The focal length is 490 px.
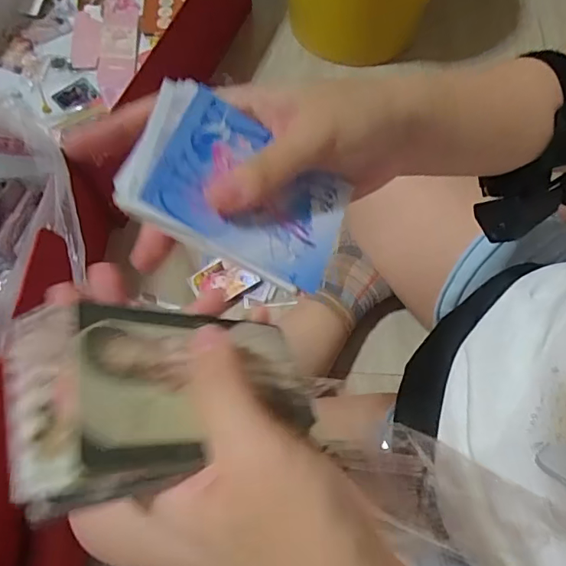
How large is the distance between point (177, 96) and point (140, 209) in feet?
0.185

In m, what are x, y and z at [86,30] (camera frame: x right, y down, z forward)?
(-0.331, -0.426, 0.846)

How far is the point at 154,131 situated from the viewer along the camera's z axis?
0.214 meters

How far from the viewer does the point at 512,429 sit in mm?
295

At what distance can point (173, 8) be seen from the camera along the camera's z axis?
86.6 centimetres

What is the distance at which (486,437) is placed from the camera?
29.8 centimetres

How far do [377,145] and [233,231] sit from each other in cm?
8.5

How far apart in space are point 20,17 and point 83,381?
952 mm

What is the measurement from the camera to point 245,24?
3.054 feet

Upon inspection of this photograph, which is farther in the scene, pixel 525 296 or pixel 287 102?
pixel 525 296

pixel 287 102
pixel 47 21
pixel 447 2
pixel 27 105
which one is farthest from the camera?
pixel 447 2

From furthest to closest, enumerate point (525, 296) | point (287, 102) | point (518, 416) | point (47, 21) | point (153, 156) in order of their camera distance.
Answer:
1. point (47, 21)
2. point (525, 296)
3. point (518, 416)
4. point (287, 102)
5. point (153, 156)

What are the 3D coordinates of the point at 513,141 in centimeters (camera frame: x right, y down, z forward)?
(13.6, -8.3, 28.6)

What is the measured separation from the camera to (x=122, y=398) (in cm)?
15.5

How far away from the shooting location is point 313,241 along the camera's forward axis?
0.234 m

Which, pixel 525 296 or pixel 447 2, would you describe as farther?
pixel 447 2

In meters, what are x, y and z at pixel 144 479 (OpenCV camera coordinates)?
(-0.041, 0.058, 0.142)

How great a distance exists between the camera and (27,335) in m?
0.161

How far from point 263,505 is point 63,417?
0.211 ft

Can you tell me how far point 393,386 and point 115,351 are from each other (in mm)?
480

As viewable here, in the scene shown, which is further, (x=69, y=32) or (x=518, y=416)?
(x=69, y=32)

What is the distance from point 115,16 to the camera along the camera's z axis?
87.7cm

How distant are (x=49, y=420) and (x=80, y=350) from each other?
0.025 meters
